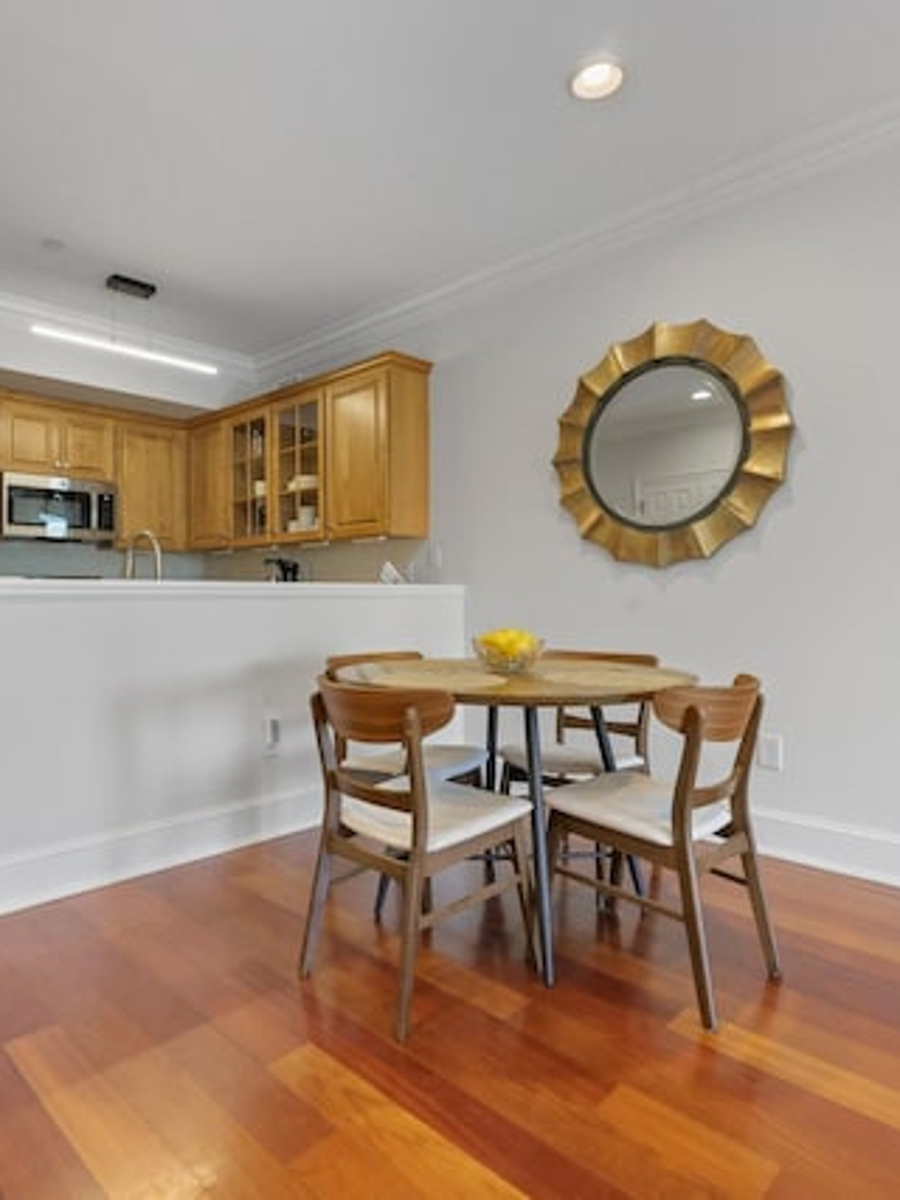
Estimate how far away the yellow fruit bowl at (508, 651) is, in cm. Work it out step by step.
Edges: (474, 649), (543, 649)
Actual span ≈ 20.4 cm
Apparent span = 543 − 474 = 69 px
Focal length ≈ 750 px
Depth = focal length × actual span ÷ apparent span = 750 × 20.4 ÷ 69 = 221.7 cm
